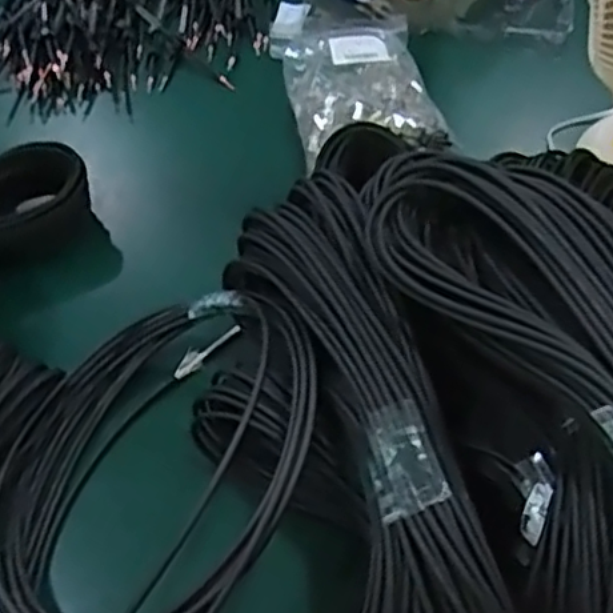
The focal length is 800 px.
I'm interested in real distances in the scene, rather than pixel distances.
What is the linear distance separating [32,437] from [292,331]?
0.281 metres

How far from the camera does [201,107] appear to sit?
1044 millimetres

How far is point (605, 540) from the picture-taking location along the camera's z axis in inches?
19.27

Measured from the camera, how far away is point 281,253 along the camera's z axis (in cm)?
67.1

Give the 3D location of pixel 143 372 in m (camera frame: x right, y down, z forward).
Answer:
(-0.160, 0.065, 0.784)

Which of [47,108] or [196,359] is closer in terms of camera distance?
[196,359]

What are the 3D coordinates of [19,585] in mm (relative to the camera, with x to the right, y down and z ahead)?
(-245, 238, 674)

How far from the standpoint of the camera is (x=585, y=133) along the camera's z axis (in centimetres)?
93.7

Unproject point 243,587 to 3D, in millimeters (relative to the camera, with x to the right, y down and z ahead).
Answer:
(-52, 229, 643)

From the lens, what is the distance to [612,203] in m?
0.762

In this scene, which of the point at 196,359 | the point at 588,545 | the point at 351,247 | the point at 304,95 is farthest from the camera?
the point at 304,95

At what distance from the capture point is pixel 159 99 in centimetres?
105.8

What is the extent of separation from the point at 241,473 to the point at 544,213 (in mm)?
338

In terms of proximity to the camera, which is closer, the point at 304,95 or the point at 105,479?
the point at 105,479

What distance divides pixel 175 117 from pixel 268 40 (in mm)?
165

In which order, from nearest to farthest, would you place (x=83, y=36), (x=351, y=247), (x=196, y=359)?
(x=351, y=247) < (x=196, y=359) < (x=83, y=36)

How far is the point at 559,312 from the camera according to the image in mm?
525

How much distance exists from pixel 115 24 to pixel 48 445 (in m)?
0.620

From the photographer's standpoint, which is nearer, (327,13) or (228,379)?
(228,379)

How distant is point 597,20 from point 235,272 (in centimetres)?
40.0

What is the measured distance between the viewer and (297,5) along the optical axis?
1.125 metres

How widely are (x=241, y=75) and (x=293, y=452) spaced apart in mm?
642

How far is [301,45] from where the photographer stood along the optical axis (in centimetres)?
103.0
